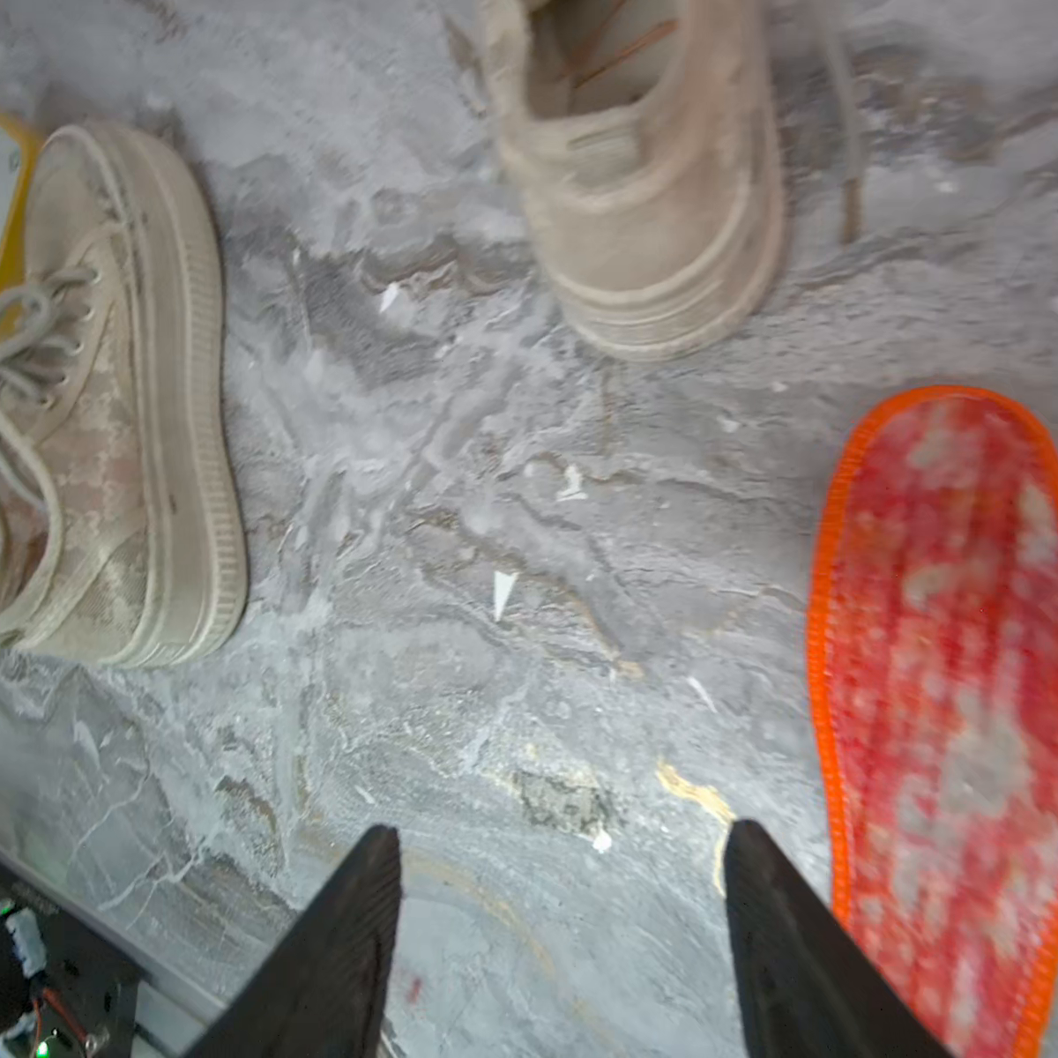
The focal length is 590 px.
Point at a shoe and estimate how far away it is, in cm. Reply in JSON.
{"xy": [74, 416], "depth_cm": 25.1}
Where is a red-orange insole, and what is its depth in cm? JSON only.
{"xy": [956, 622], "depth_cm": 16.9}
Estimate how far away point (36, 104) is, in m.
0.38
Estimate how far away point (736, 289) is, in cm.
17.6
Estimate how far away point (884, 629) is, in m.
0.18
